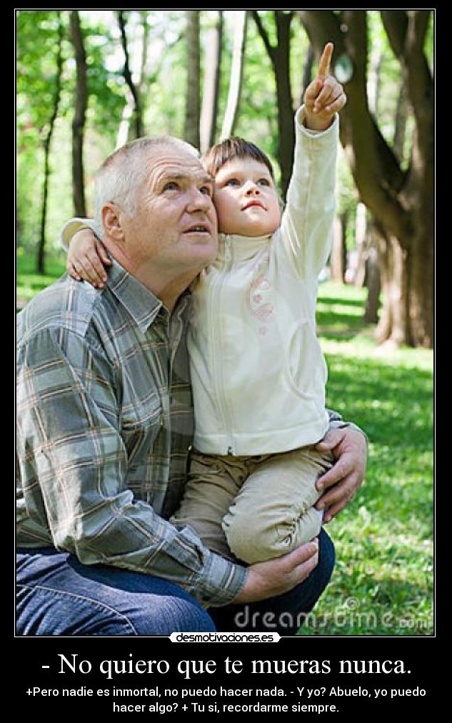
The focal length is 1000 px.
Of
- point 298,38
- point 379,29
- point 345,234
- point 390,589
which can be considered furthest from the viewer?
point 345,234

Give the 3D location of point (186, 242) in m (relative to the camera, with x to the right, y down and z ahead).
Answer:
(-0.10, -0.29, 2.46)

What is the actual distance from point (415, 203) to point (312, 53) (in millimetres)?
4492

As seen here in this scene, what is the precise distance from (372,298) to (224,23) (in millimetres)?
5318

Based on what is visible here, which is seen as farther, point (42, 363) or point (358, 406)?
point (358, 406)

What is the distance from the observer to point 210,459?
2657 mm

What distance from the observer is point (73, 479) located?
229cm

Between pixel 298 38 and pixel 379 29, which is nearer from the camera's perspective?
pixel 379 29

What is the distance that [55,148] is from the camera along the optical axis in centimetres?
2891

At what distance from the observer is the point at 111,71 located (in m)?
16.3

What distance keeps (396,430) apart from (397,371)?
314 cm

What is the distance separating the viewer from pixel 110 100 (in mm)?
16828

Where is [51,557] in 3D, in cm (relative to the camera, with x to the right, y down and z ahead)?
(-43, 48, 245)

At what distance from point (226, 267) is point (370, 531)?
231cm

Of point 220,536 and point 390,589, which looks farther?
point 390,589

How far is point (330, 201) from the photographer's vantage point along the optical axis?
8.51 feet

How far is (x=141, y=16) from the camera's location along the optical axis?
15271 millimetres

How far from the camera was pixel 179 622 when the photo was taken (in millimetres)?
2285

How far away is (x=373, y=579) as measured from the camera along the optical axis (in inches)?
158

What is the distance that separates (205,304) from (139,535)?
2.13 feet

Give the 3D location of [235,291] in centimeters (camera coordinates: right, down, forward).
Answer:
(2, -18, 261)

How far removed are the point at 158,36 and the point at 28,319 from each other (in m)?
18.4

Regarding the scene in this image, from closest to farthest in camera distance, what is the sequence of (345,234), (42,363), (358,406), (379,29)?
1. (42,363)
2. (358,406)
3. (379,29)
4. (345,234)
